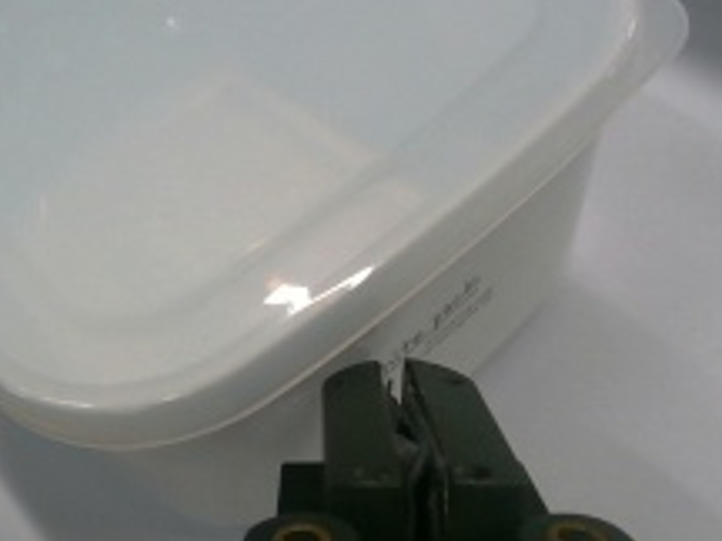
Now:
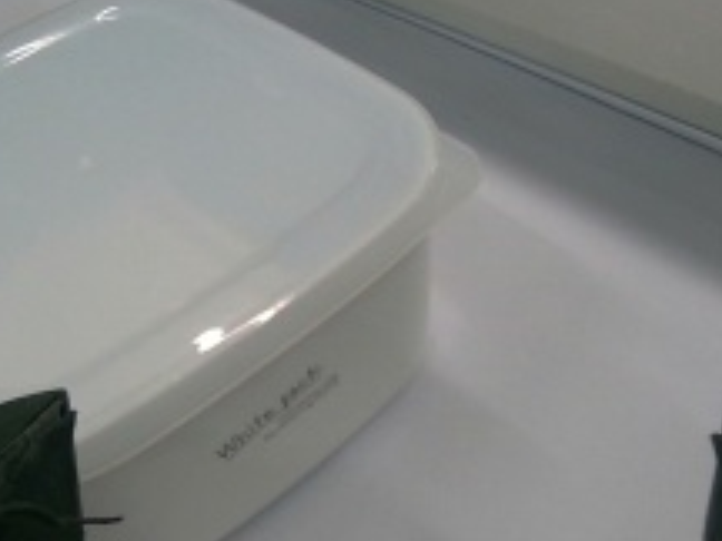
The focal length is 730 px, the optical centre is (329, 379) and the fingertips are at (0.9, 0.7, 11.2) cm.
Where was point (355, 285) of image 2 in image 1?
[510, 202]
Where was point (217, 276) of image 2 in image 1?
[325, 197]
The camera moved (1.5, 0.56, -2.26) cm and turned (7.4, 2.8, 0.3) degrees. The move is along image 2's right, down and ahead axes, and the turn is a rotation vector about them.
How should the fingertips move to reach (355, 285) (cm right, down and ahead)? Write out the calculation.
Match in image 1: (510, 202)
Lens distortion: small
With the camera's turn undone = (510, 202) rotated by (-7.4, -2.8, -0.3) degrees = (468, 300)
Parallax in x = 468 − 355 = 113 px
Pixels from centre = 468 − 329 = 139 px
Depth = (focal length × move right − pixels from centre × move ahead) / parallax = (730 × 1.5 − 139 × (-2.26)) / 113 = (1095 − (-314.14)) / 113 = 1409.14 / 113 = 12.5 cm
Right of the camera = (x − centre x) × depth / focal length = (355 − 329) × 12.5 / 730 = 0.4 cm
Down from the camera = (y − centre y) × depth / focal length = (285 − 379) × 12.5 / 730 = -1.6 cm
Offset = (right, down, depth) − fingertips = (0.4, -1.6, 12.5) − (0.9, 0.7, 11.2) = (-0.5, -2.3, 1.3) cm
Would closing now pinch that exact spot? no
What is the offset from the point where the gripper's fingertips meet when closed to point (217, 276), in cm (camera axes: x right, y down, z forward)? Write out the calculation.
Match in image 1: (325, 197)
Lens distortion: small
With the camera's turn undone = (325, 197) rotated by (-7.4, -2.8, -0.3) degrees = (289, 294)
Parallax in x = 289 − 217 = 72 px
Pixels from centre = 289 − 329 = -40 px
Depth = (focal length × move right − pixels from centre × move ahead) / parallax = (730 × 1.5 − (-40) × (-2.26)) / 72 = (1095 − 90.4) / 72 = 1004.6 / 72 = 14.0 cm
Right of the camera = (x − centre x) × depth / focal length = (217 − 329) × 14.0 / 730 = -2.1 cm
Down from the camera = (y − centre y) × depth / focal length = (276 − 379) × 14.0 / 730 = -2.0 cm
Offset = (right, down, depth) − fingertips = (-2.1, -2.0, 14.0) − (0.9, 0.7, 11.2) = (-3.0, -2.7, 2.8) cm
Would closing now pinch that exact spot? no
